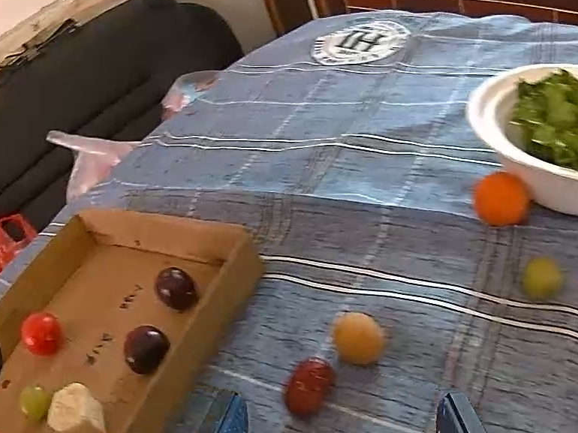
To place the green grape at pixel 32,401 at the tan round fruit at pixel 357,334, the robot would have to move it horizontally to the right in the image.
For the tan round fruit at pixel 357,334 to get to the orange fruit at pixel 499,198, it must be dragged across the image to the right.
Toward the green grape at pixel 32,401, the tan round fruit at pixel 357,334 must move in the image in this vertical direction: down.
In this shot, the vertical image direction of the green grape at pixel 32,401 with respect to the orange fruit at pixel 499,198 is down.
